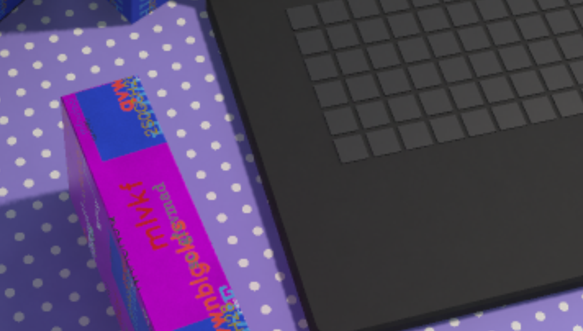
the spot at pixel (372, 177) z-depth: 76.5cm.
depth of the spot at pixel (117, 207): 64.8cm.
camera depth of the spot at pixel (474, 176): 77.1cm.
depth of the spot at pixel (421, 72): 80.5cm.
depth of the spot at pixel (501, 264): 74.2cm.
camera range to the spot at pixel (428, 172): 76.9cm.
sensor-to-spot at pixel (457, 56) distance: 81.4cm.
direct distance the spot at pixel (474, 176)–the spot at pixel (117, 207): 21.9cm.
